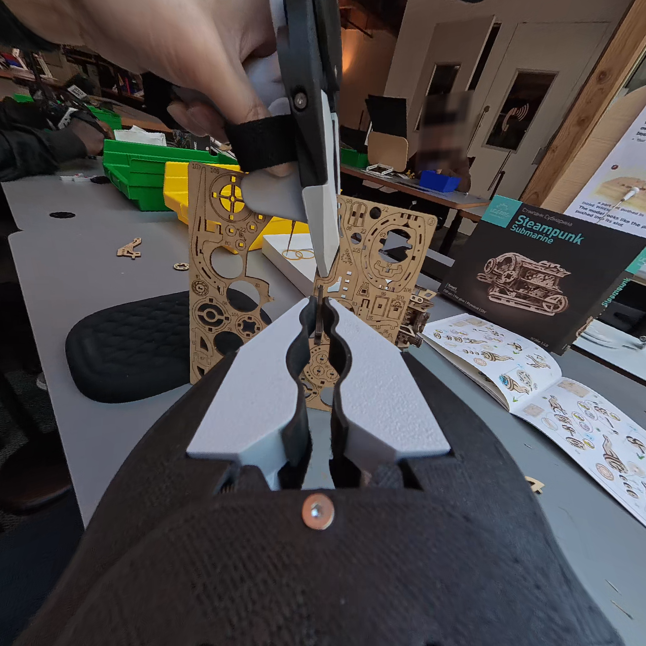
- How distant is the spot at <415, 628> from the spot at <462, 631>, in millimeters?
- ~7 mm
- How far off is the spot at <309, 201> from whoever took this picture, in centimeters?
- ~15.4 cm
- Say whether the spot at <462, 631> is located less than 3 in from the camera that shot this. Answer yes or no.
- yes
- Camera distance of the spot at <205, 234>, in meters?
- ~0.184 m
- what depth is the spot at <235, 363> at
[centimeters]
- ~9.0 cm
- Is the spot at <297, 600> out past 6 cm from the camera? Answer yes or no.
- no
